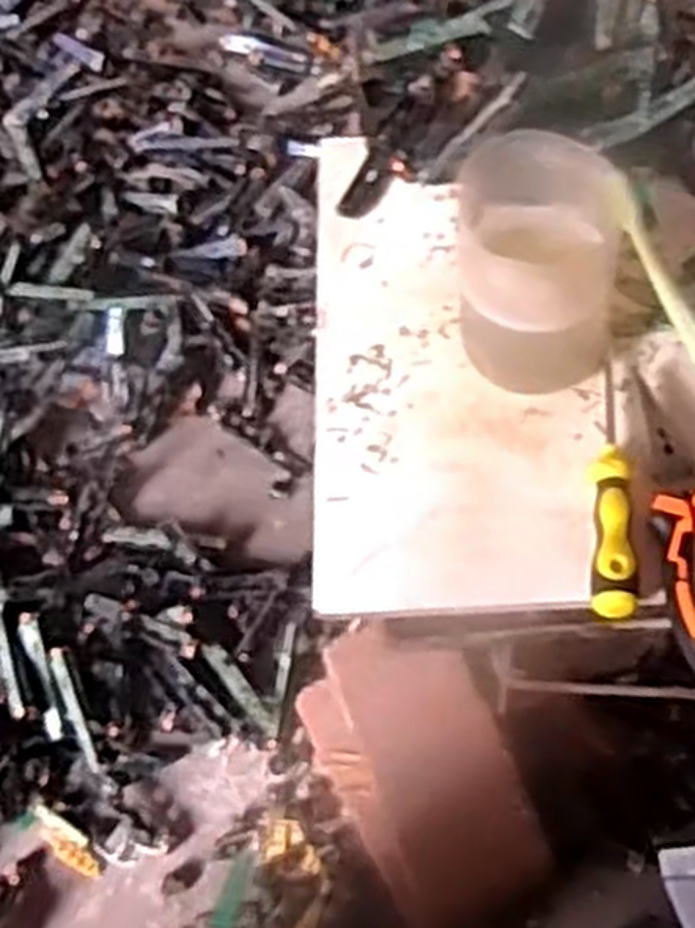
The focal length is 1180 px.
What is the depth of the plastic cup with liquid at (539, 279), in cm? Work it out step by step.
Edge pixels: (537, 130), (537, 396)
Physical size ≈ 12.5 cm
Size in the image = 396 − 130 = 266 px
Distance = focal length × physical size ÷ size in the image = 1180 × 12.5 ÷ 266 = 55.5 cm
